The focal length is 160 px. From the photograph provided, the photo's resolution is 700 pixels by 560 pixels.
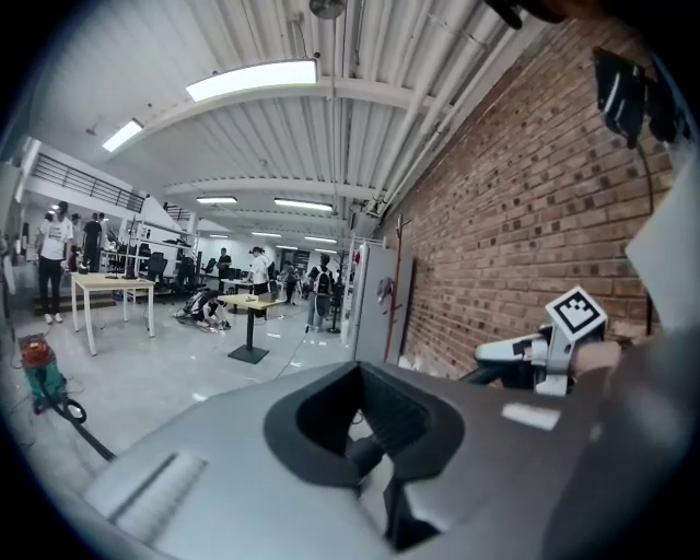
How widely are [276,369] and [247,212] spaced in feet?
13.64

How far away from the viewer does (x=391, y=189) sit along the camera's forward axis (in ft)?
7.03

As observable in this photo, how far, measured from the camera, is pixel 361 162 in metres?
2.17

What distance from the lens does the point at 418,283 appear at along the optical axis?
1.63 m

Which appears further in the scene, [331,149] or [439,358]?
[331,149]

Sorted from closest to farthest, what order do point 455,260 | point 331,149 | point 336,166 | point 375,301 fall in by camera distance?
point 455,260
point 375,301
point 331,149
point 336,166

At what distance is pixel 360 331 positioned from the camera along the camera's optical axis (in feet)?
5.27

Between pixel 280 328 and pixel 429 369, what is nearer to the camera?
pixel 429 369

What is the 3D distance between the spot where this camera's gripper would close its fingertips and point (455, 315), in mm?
1138

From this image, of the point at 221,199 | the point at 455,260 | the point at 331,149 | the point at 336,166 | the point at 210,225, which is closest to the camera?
the point at 455,260

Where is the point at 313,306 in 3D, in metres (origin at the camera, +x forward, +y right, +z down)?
(3.083, -0.786, 0.502)

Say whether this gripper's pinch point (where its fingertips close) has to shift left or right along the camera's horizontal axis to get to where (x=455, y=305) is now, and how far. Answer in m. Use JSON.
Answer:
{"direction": "right", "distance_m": 0.685}

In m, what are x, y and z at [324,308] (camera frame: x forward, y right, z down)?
(3.027, -0.563, 0.532)

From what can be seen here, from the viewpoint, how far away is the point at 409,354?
5.061 ft

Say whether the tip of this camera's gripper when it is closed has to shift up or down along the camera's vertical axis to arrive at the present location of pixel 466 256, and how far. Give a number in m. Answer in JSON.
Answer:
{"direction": "up", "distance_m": 0.214}

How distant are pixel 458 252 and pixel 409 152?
3.943 feet

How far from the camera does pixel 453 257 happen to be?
1.11 m

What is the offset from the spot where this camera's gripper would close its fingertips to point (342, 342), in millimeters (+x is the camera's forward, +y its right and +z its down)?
(2593, -204, 1010)

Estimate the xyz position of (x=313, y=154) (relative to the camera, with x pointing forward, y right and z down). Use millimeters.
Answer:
(2058, -608, -1869)

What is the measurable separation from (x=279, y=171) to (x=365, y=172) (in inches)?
60.52

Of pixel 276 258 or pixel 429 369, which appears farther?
pixel 276 258

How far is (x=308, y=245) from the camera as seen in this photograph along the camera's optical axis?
4444 mm

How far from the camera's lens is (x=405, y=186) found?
2291 millimetres

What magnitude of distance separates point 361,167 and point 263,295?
2.35m

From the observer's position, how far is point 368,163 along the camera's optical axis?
7.128ft

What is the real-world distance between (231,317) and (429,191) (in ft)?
13.09

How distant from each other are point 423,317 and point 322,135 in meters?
2.43
